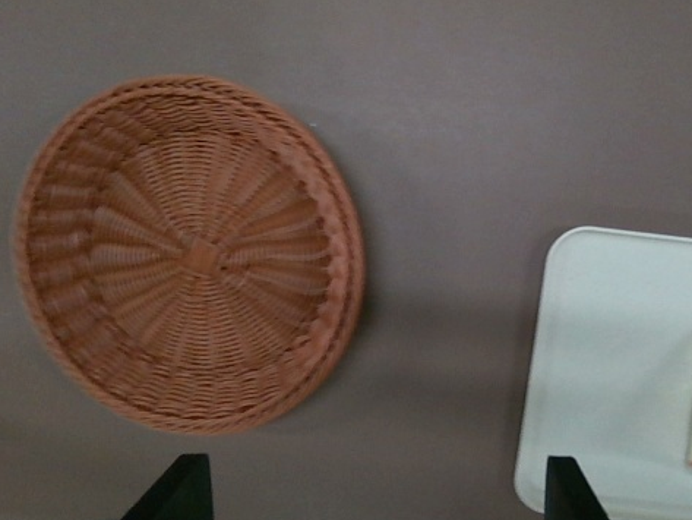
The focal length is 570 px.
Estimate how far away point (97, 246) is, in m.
0.50
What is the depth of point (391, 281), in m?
0.51
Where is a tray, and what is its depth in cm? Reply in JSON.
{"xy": [631, 301], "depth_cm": 49.5}
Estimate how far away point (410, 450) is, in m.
0.53
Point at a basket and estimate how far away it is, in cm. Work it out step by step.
Position in the image: (189, 242)
Endpoints: (61, 125), (319, 383)
Size in pixels = √((319 − 61)² + (383 − 125)²) = 365 px
Real size ≈ 28.8 cm
Distance = focal length × real size ÷ size in pixels = 570 × 28.8 ÷ 365 = 45.0 cm
